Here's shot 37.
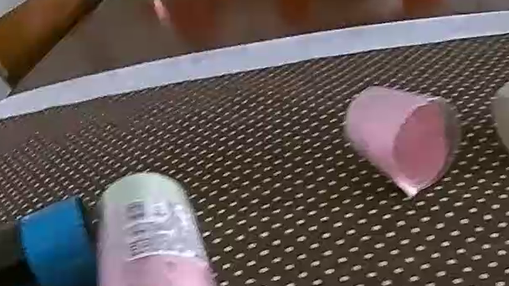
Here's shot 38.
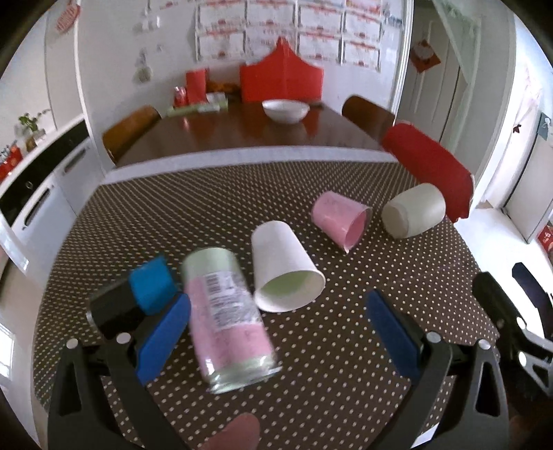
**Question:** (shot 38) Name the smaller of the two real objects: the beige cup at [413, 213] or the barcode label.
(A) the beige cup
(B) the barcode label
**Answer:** B

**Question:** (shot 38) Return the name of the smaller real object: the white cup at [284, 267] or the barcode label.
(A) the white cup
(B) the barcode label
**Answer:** B

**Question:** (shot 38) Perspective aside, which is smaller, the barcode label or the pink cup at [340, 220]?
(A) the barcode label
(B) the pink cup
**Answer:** A

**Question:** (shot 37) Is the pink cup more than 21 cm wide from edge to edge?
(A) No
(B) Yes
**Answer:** A

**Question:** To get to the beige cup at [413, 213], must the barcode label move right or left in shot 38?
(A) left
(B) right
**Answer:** B

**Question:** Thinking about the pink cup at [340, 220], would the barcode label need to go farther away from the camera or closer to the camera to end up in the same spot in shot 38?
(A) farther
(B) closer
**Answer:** A

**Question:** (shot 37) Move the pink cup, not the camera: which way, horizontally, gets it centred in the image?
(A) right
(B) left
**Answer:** B

